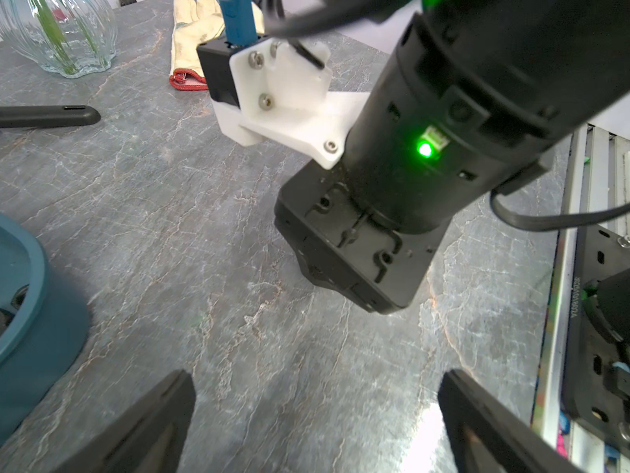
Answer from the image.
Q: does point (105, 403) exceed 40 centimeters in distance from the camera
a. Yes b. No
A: b.
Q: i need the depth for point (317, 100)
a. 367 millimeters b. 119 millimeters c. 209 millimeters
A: b.
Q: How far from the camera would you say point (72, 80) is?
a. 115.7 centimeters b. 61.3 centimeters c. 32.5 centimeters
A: c.
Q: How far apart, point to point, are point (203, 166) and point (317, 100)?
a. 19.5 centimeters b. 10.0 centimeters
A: a.
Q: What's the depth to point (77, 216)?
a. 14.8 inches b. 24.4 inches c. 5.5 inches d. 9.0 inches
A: d.
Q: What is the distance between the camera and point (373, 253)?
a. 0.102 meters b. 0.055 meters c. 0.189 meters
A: a.
